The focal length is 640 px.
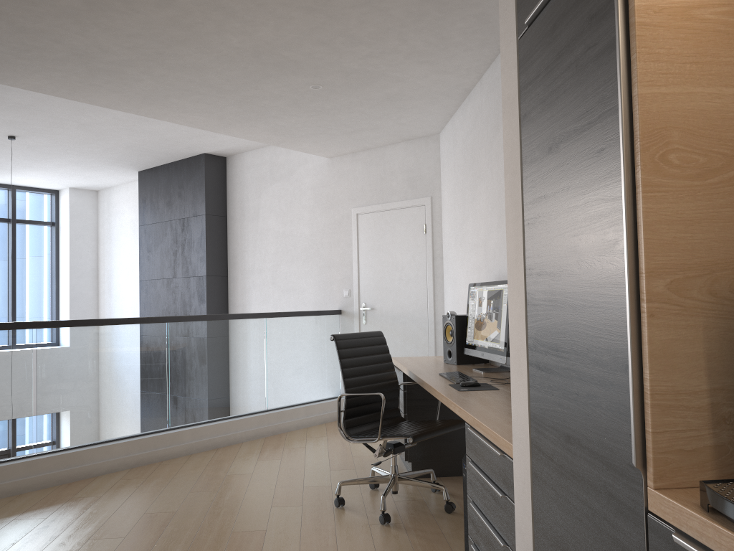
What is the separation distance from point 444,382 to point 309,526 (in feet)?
3.43

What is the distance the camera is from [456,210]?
5.22 m

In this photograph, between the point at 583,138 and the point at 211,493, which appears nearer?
the point at 583,138

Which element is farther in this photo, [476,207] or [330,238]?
[330,238]

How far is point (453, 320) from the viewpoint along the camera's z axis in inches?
166

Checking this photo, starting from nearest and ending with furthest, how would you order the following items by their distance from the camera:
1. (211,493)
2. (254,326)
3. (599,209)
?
(599,209)
(211,493)
(254,326)

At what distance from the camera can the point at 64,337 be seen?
443cm

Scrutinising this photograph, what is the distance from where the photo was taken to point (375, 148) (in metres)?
6.32

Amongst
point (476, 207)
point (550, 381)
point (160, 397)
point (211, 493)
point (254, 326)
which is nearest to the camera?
point (550, 381)

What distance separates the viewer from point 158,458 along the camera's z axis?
15.8ft

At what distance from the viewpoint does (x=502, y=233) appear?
396 cm

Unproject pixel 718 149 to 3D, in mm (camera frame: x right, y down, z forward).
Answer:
(629, -225, 1136)

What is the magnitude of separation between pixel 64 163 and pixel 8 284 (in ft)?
8.26

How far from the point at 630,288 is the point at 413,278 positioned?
484 centimetres

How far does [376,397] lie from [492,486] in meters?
1.80

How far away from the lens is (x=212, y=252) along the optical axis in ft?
25.1

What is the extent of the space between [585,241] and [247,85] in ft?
11.6

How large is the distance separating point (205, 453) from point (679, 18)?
4.72 meters

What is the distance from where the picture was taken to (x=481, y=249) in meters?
4.46

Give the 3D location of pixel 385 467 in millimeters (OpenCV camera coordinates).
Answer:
(130, 1365, 4524)

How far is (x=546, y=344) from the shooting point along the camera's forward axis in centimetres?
159

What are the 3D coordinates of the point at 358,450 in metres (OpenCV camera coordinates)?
(-0.07, 1.39, 5.06)

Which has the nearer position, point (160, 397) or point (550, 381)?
point (550, 381)
